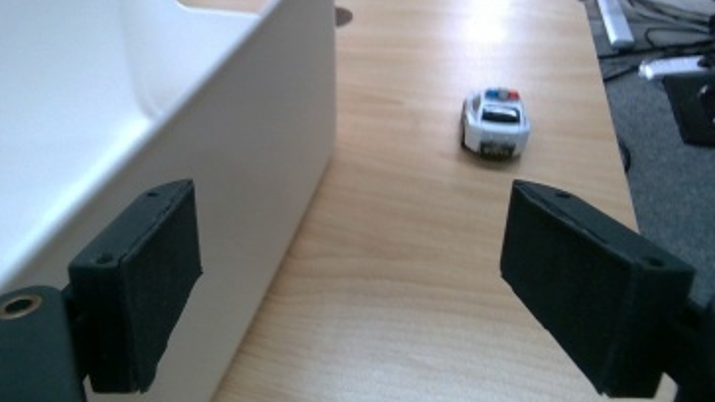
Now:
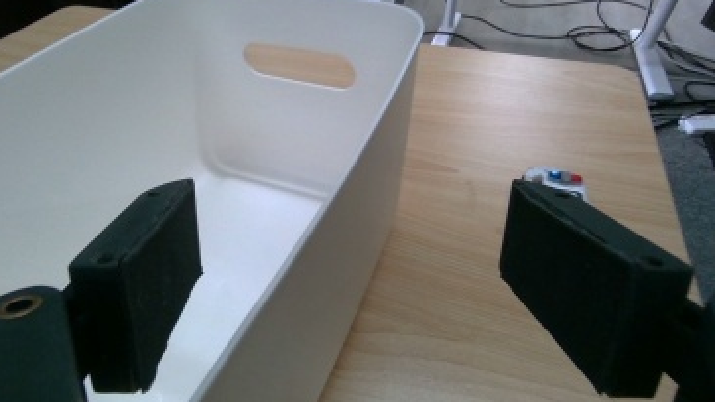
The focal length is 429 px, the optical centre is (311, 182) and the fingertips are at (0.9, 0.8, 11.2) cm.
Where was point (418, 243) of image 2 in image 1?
[359, 172]
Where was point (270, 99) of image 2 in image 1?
[201, 34]
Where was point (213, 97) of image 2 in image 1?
[143, 37]
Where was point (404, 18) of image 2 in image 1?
out of view
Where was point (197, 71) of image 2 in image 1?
[123, 10]
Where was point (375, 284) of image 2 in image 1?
[312, 213]
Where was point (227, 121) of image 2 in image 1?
[159, 62]
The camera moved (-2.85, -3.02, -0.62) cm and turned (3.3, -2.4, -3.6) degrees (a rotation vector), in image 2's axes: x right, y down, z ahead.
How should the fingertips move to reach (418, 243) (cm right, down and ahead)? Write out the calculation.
In image 1: (359, 172)
Lens distortion: small
With the camera's turn undone = (359, 172) rotated by (-3.3, 2.4, 3.6) degrees = (377, 200)
Disparity in y = 200 - 243 = -43 px
Pixels from centre = 200 - 182 = 18 px
Depth = (focal length * move down - pixels from centre * move ahead) / disparity = (429 * (-3.02) - 18 * (-0.62)) / (-43) = (-1295.58 - (-11.16)) / (-43) = -1284.42 / (-43) = 29.9 cm
Right of the camera = (x - centre x) * depth / focal length = (418 - 311) * 29.9 / 429 = 7.5 cm
Down from the camera = (y - centre y) * depth / focal length = (243 - 182) * 29.9 / 429 = 4.3 cm
Offset = (right, down, depth) - fingertips = (7.5, 4.3, 29.9) - (0.9, 0.8, 11.2) = (6.6, 3.5, 18.7) cm
Would the fingertips close on that exact spot? no
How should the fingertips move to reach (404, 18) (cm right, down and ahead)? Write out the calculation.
In image 1: out of view, so can't triangulate
Depth ~ 24.6 cm
Right of the camera = (x - centre x) * depth / focal length = (404 - 311) * 24.6 / 429 = 5.3 cm
Down from the camera = (y - centre y) * depth / focal length = (18 - 182) * 24.6 / 429 = -9.4 cm
Offset = (right, down, depth) - fingertips = (5.3, -9.4, 24.6) - (0.9, 0.8, 11.2) = (4.4, -10.2, 13.4) cm
Would the fingertips close on that exact spot? no
